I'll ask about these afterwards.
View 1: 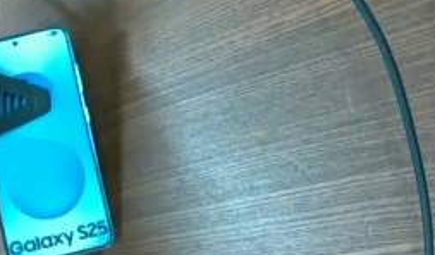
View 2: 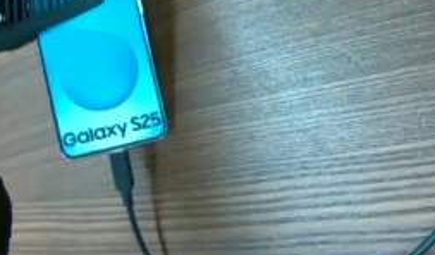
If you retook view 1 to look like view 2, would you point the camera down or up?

down

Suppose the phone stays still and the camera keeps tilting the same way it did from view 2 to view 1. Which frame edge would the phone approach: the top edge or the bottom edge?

the bottom edge

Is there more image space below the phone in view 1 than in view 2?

no

